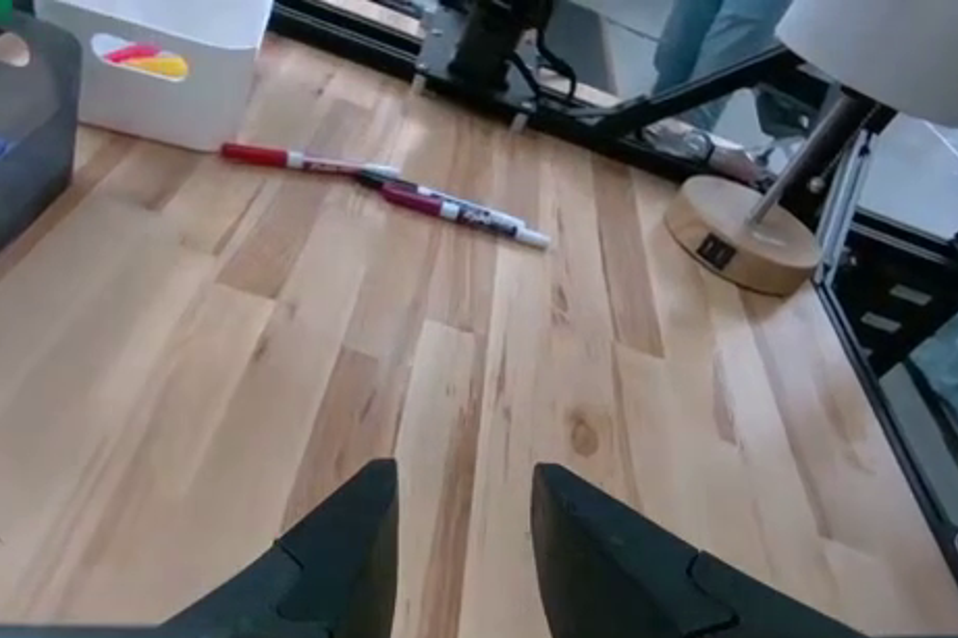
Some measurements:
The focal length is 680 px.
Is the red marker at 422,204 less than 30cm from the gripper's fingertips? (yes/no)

No.

